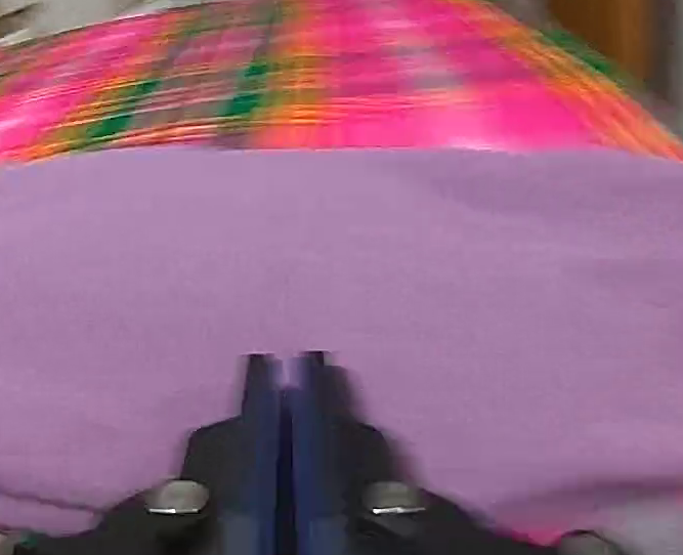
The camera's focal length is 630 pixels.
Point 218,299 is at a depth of 142 mm.
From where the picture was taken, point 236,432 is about 94 mm away.
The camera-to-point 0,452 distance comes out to 105 mm.
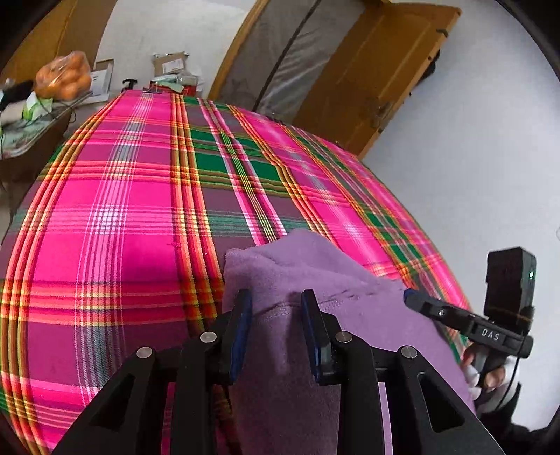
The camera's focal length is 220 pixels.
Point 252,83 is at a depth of 1453 mm.
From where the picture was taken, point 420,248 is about 393 mm away.
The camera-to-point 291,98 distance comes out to 1663 mm.
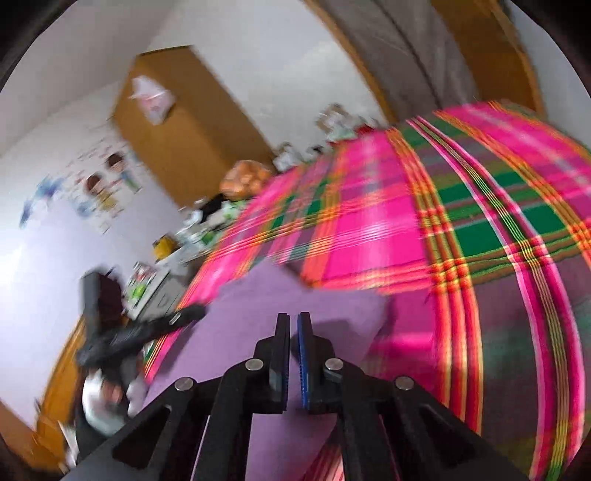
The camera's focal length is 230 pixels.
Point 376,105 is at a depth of 1206 mm.
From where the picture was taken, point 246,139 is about 1544 mm away.
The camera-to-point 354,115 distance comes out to 1294 mm.
